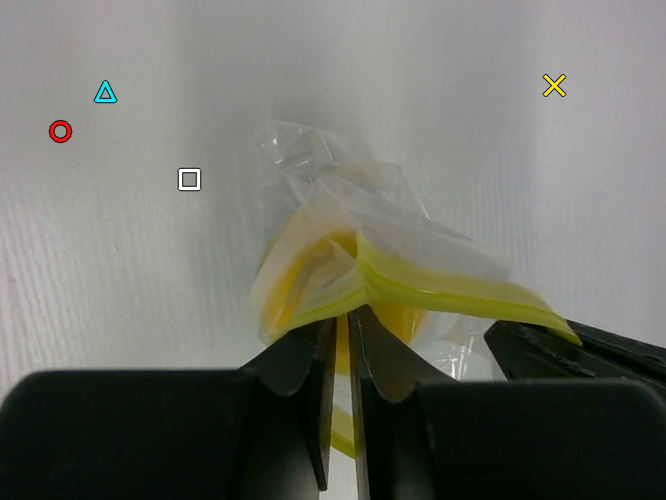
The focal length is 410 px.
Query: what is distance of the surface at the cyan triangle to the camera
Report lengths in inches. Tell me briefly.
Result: Approximately 6.7 inches.
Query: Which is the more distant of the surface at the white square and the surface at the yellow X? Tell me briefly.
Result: The surface at the yellow X.
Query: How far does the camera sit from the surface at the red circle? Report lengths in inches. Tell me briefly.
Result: About 6.6 inches from the camera.
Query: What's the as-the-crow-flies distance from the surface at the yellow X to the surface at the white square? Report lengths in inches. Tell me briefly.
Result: Roughly 7.8 inches in a straight line.
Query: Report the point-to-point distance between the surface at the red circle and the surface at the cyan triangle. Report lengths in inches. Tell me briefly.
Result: About 1.0 inches, straight-line.
